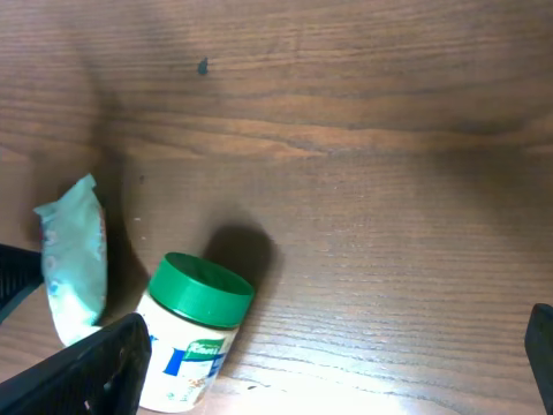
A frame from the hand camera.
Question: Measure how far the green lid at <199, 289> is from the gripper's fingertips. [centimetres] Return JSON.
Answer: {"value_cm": 15.4}

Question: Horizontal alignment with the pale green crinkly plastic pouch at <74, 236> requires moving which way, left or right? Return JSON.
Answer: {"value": "left"}

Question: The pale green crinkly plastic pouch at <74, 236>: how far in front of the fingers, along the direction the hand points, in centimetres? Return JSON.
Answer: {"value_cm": 17.7}

